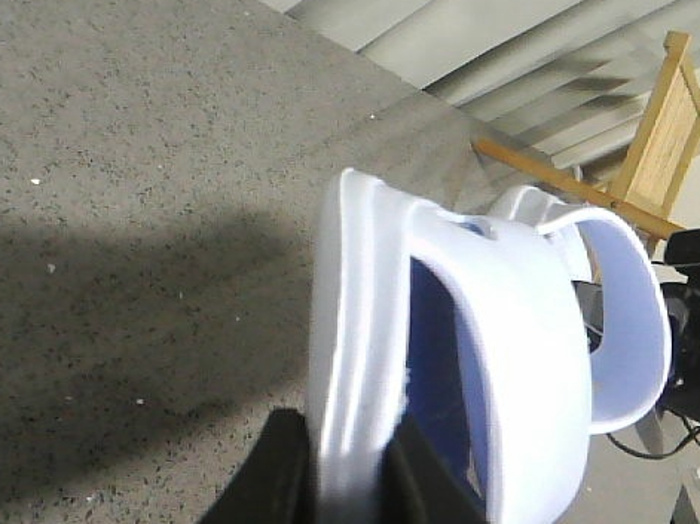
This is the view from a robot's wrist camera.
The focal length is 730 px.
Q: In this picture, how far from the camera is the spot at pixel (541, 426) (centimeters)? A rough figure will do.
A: 15
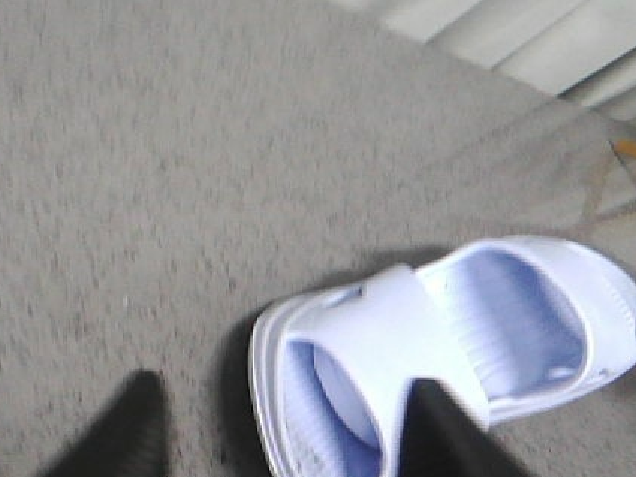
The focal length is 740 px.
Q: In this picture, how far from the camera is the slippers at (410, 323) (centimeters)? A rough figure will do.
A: 36
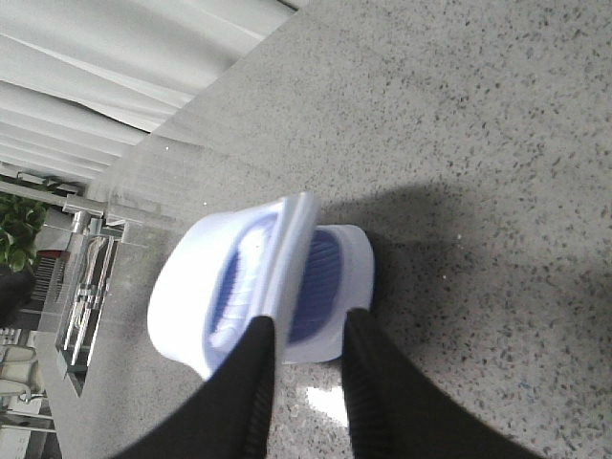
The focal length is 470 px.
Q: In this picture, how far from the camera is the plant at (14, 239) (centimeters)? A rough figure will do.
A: 152
